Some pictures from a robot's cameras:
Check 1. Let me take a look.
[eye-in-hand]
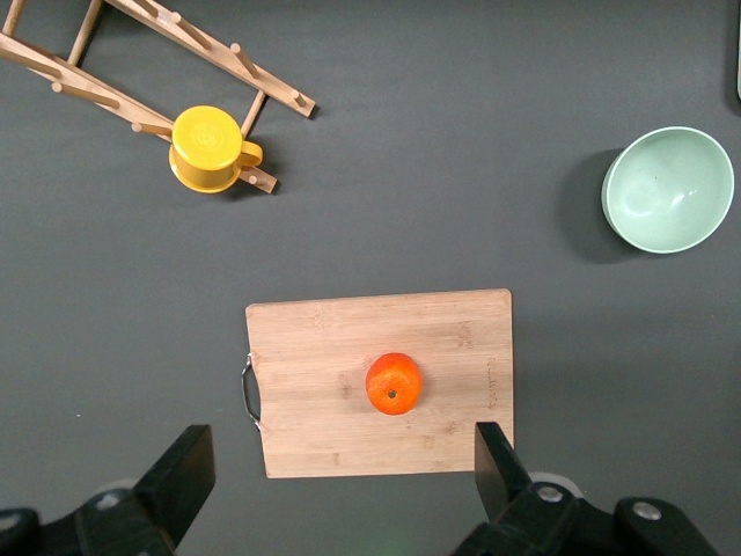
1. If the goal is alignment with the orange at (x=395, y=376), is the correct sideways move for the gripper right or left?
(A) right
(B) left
A
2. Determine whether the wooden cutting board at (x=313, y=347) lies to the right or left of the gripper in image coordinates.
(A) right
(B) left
B
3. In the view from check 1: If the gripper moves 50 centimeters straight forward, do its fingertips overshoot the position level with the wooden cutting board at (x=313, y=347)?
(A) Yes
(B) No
A
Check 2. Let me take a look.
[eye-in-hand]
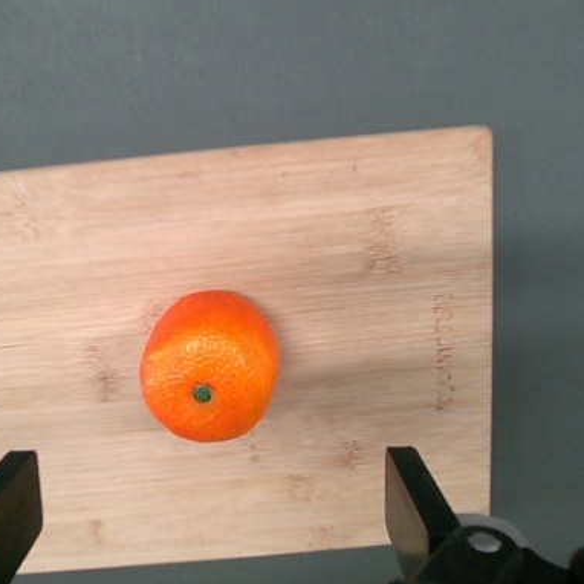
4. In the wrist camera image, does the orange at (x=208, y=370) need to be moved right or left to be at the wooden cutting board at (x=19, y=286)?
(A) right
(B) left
B
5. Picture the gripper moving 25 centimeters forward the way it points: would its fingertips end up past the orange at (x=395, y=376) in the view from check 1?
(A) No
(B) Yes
A
